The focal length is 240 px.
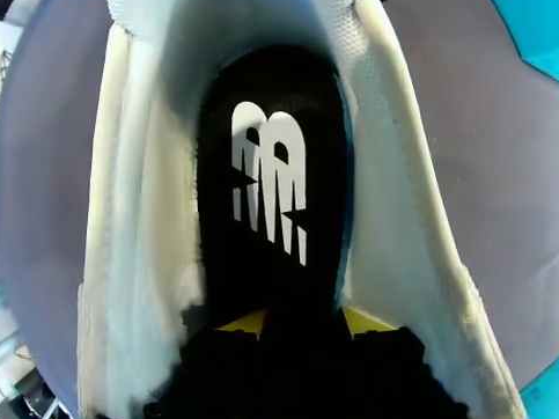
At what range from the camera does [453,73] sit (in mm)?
113

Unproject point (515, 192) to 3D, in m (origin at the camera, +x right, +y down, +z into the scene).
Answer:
(0.172, -0.015, 0.116)

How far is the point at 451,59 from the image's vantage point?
112 mm

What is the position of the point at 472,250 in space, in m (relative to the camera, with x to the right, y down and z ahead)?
(0.125, 0.026, 0.120)

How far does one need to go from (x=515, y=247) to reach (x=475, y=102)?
0.114m

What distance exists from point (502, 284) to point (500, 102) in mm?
141

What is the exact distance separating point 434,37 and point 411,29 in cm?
1.9

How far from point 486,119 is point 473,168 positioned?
0.041m

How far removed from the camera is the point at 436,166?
0.118m

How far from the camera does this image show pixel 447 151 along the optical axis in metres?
0.117

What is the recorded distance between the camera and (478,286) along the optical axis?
0.400ft

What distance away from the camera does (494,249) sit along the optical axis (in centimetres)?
12.0

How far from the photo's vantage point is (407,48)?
0.372 feet

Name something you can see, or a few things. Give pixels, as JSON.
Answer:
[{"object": "black insole", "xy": [273, 176]}]

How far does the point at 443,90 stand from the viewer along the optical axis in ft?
0.376
